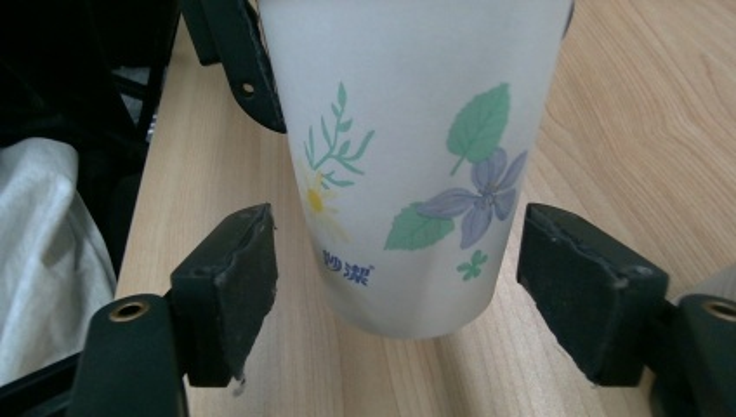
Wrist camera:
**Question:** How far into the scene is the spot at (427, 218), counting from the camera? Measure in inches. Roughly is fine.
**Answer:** 3 inches

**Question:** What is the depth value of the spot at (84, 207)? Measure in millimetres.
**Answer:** 241 millimetres

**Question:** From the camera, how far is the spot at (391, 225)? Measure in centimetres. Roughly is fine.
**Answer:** 9 centimetres

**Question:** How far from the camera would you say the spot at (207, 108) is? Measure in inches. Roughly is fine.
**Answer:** 10 inches

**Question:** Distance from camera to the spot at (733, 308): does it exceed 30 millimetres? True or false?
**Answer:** True

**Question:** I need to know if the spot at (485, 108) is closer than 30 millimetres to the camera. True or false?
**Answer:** False

